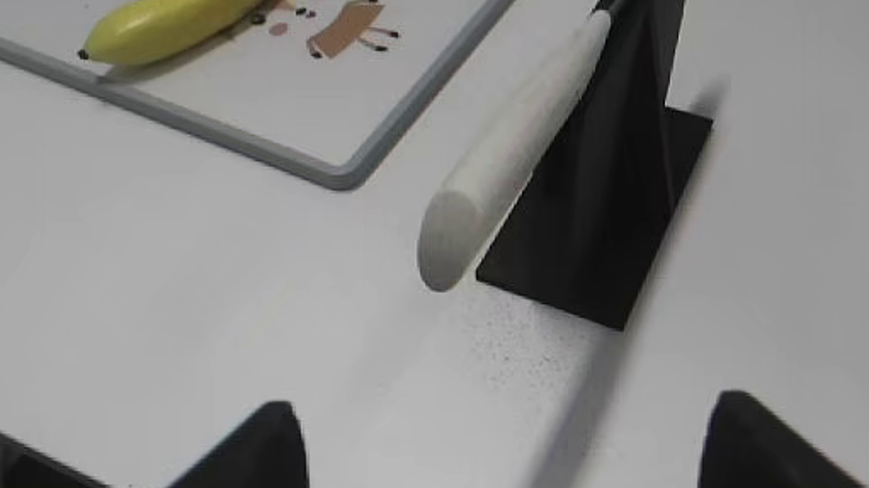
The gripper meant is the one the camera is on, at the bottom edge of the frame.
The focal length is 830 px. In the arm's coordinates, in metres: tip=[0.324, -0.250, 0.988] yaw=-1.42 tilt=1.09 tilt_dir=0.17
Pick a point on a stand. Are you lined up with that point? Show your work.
Stand: at (606, 169)
Spot straight below the gripper: below the picture
Offset right in the picture ≈ 0.043 m
Offset up in the picture ≈ 0.218 m
Picture right, in the arm's axes = (cos(yaw), sin(yaw)) = (cos(-1.42), sin(-1.42)) = (0.150, -0.989)
Picture up, in the arm's axes = (-sin(yaw), cos(yaw)) = (0.989, 0.150)
Move = offset right × picture right + offset up × picture up = 0.043 × (0.150, -0.989) + 0.218 × (0.989, 0.150) = (0.222, -0.010) m
Target = tip + move = (0.324, -0.250) + (0.222, -0.010) = (0.546, -0.260) m
Length of the move = √(0.222² + (-0.010)²) = 0.222 m
Lined up (within 0.02 m)? 0.222 ≥ 0.02, so no
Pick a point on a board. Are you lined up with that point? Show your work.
Board: at (412, 84)
Spot straight below the gripper: below the picture
Offset right in the picture ≈ -0.056 m
Offset up in the picture ≈ 0.346 m
Picture right, in the arm's axes = (cos(yaw), sin(yaw)) = (cos(-1.42), sin(-1.42)) = (0.150, -0.989)
Picture up, in the arm's axes = (-sin(yaw), cos(yaw)) = (0.989, 0.150)
Move = offset right × picture right + offset up × picture up = -0.056 × (0.150, -0.989) + 0.346 × (0.989, 0.150) = (0.334, 0.107) m
Target = tip + move = (0.324, -0.250) + (0.334, 0.107) = (0.658, -0.143) m
Length of the move = √(0.334² + 0.107²) = 0.351 m
Lined up (within 0.02 m)? 0.351 ≥ 0.02, so no
